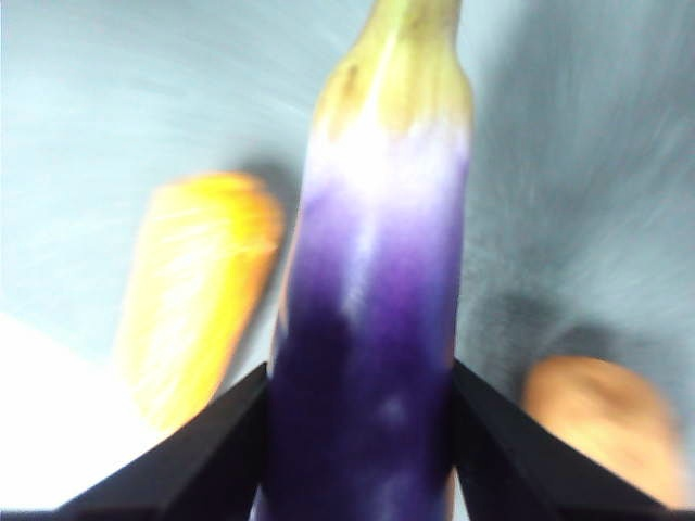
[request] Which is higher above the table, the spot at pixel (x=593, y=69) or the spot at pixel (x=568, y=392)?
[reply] The spot at pixel (x=568, y=392).
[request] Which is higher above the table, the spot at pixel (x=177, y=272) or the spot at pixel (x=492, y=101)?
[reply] The spot at pixel (x=177, y=272).
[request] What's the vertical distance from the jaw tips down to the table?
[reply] Around 0.093 meters.
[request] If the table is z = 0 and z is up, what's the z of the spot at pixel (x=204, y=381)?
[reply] Around 0.031 meters.
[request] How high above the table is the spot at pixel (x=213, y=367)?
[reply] Around 0.030 meters.
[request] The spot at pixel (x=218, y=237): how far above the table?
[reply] Around 0.039 meters.
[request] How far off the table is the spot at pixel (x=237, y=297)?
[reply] Around 0.031 meters.
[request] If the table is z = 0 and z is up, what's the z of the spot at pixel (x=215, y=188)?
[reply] Around 0.033 meters.
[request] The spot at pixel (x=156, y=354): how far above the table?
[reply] Around 0.041 meters.
